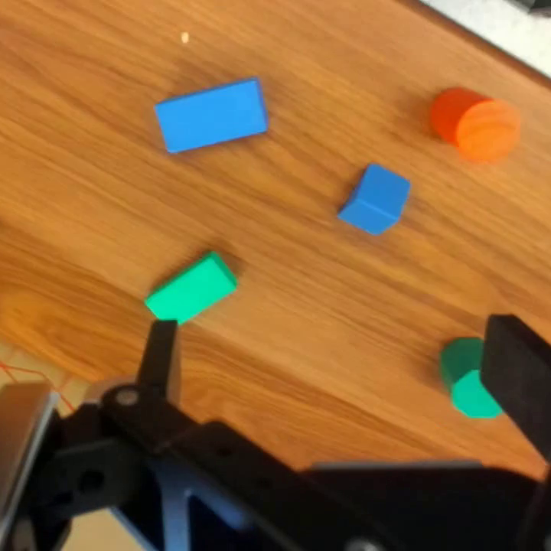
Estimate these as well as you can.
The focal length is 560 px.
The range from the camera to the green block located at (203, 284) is 37.6 cm.
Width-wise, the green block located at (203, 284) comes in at 3.0 cm.
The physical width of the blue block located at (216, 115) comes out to 3.0 cm.
